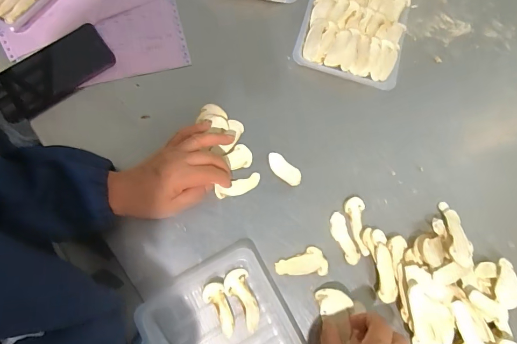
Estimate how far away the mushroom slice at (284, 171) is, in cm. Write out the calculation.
Edge pixels: (268, 155), (301, 182)
Physical size ≈ 5.6 cm
Size in pixels = √((301 − 268)² + (182 − 155)²) = 43 px
Focal length ≈ 360 px
Depth = focal length × physical size / size in pixels = 360 × 5.6 / 43 = 46.9 cm
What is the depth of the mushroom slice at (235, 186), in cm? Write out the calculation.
Edge pixels: (215, 195), (260, 179)
Physical size ≈ 6.1 cm
Size in pixels = √((260 − 215)² + (195 − 179)²) = 48 px
Depth = focal length × physical size / size in pixels = 360 × 6.1 / 48 = 45.8 cm
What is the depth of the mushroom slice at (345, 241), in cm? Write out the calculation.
Edge pixels: (333, 212), (354, 265)
Physical size ≈ 7.1 cm
Size in pixels = √((354 − 333)² + (265 − 212)²) = 57 px
Depth = focal length × physical size / size in pixels = 360 × 7.1 / 57 = 44.8 cm
